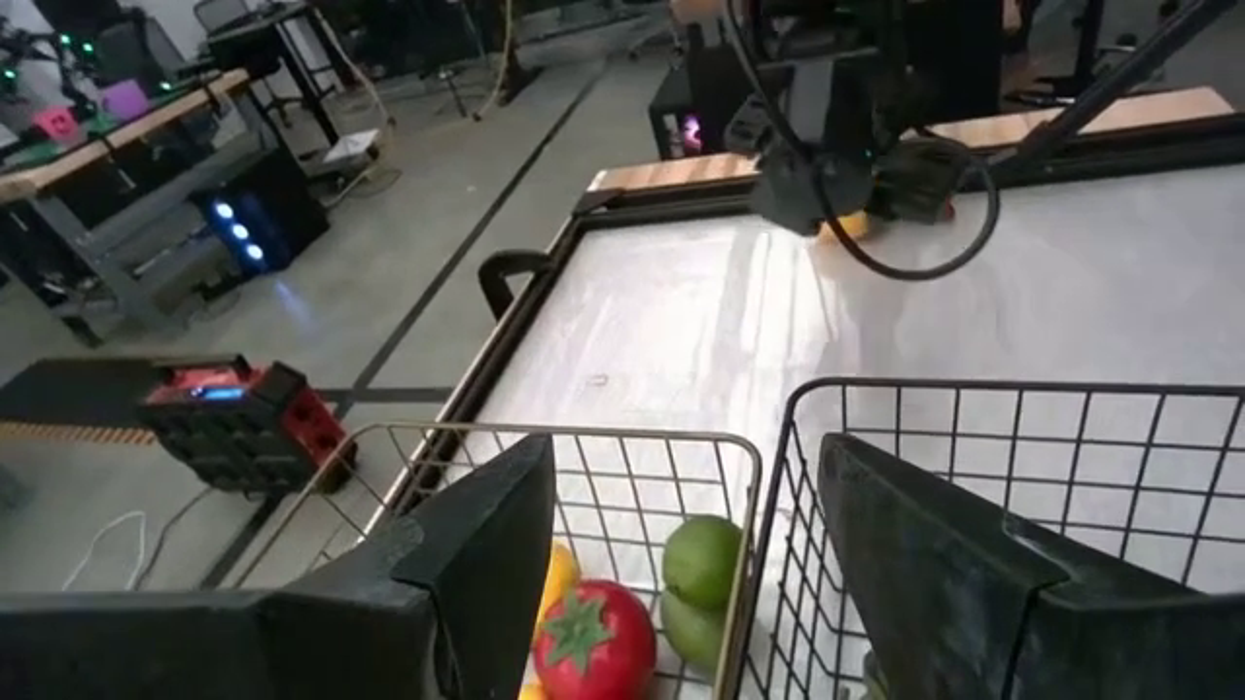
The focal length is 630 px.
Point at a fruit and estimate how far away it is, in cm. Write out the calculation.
Position in the image: (703, 545)
Opposite edges: (690, 602), (710, 515)
Size in pixels = √((710 - 690)² + (602 - 515)²) = 89 px
Real size ≈ 4.9 cm
Depth = focal length · real size / size in pixels = 630 · 4.9 / 89 = 34.7 cm
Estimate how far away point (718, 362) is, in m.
0.579
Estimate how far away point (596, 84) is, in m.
4.370
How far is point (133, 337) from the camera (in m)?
3.171
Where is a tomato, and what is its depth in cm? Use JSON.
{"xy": [594, 650], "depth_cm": 32.6}
